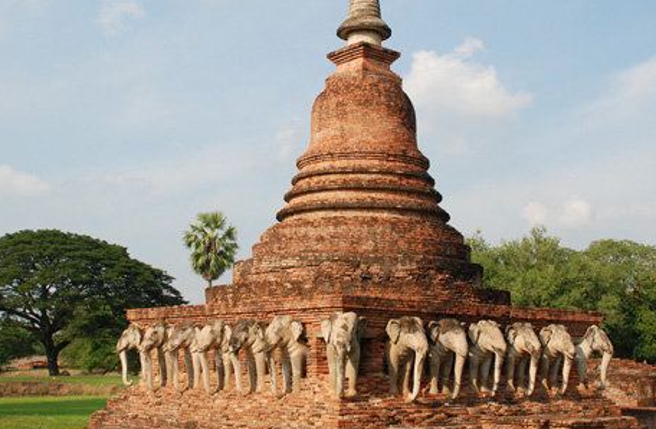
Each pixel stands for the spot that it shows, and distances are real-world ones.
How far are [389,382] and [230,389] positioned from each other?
3.13m

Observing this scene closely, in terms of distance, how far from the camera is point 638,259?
171ft

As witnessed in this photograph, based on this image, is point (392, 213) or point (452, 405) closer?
point (452, 405)

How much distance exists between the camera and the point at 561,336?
15.0m

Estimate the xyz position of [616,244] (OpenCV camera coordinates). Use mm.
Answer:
(19848, 2022, 53004)

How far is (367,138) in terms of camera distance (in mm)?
17582

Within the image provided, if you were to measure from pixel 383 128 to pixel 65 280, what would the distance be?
3226 centimetres

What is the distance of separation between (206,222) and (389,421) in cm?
3301

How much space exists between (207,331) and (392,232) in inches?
169

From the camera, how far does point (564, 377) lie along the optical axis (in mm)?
15297

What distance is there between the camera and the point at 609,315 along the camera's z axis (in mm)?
41860

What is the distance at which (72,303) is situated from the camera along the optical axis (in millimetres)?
44651

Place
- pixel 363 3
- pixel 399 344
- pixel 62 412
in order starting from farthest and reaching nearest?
pixel 62 412, pixel 363 3, pixel 399 344

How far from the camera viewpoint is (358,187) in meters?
16.8

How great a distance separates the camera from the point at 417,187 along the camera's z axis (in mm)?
17284

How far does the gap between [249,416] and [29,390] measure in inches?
943

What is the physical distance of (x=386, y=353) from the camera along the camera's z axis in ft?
43.1

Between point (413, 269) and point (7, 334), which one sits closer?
point (413, 269)

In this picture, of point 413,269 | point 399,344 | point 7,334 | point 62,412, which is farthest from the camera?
point 7,334

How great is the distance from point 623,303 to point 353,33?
110 ft

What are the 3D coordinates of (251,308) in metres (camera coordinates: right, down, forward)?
(-1.38, 1.69, 14.07)

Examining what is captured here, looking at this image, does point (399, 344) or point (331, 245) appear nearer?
point (399, 344)

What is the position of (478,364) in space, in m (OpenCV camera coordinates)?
(2.72, 2.71, 14.07)
